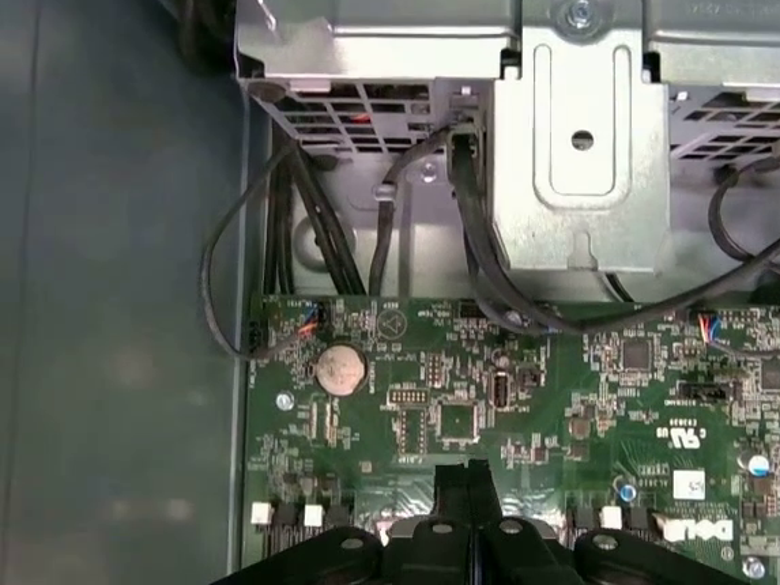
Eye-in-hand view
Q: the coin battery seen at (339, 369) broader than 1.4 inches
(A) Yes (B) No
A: B
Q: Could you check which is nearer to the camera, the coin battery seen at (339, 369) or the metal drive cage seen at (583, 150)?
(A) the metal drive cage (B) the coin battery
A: A
